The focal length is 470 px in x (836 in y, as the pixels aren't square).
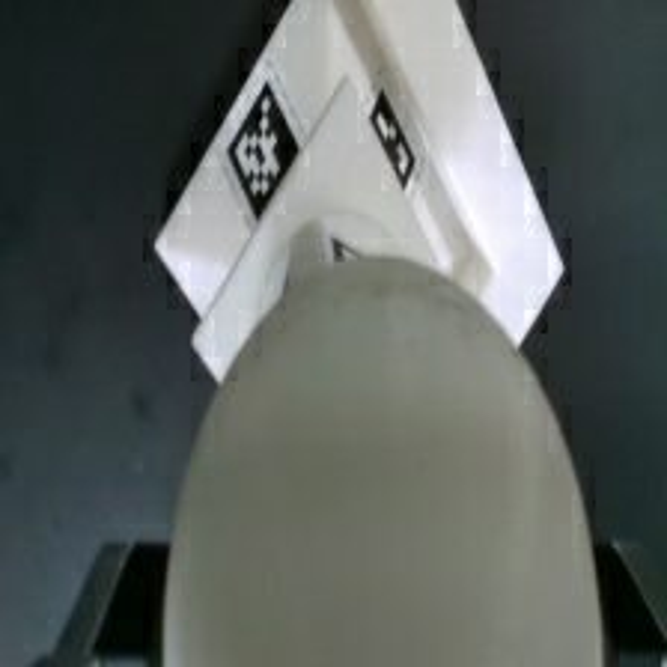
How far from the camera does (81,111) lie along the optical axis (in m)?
0.168

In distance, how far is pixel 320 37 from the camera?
161 millimetres

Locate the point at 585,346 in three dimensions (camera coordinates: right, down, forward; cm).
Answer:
(11.3, 0.5, 21.7)

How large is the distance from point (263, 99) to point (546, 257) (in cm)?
10.8

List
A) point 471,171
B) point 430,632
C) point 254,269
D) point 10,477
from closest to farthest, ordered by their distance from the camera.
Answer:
point 430,632, point 254,269, point 471,171, point 10,477

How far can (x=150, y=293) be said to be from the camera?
0.598 feet

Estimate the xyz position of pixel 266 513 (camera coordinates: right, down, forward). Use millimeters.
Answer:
(-10, 14, 65)

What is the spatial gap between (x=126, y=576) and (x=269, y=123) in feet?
0.328

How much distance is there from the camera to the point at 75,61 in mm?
164

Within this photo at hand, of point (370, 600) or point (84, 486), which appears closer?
point (370, 600)

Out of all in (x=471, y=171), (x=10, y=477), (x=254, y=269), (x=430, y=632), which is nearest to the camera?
(x=430, y=632)

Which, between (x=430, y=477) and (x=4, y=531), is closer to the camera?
(x=430, y=477)

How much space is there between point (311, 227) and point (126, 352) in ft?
0.332

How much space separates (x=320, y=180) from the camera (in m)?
0.122

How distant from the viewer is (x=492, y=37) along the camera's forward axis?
18.5 centimetres

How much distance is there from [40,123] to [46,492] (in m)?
0.082

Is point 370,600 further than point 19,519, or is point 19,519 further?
point 19,519

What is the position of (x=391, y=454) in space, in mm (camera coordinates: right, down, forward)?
(7, 10, 66)

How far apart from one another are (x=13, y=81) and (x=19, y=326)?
5.0cm

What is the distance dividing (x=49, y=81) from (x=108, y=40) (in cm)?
2.2

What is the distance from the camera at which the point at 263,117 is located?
16.3 centimetres

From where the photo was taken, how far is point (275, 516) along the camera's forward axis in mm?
65

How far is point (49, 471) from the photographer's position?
189 mm
